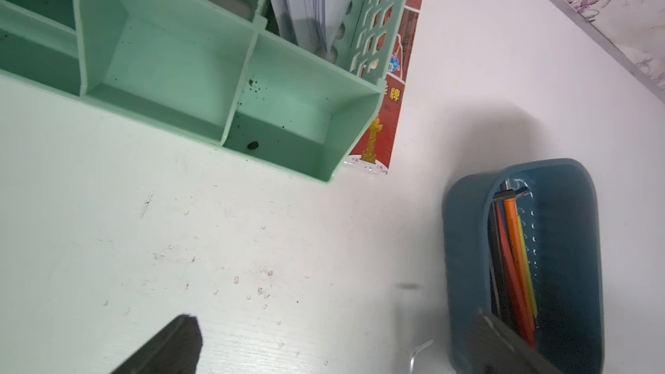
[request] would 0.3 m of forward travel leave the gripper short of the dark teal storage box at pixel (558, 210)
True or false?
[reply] False.
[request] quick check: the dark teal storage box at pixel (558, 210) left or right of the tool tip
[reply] I'd say right.
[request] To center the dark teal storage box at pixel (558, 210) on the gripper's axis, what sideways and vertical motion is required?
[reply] The gripper should go 0.257 m right and 0.102 m down.
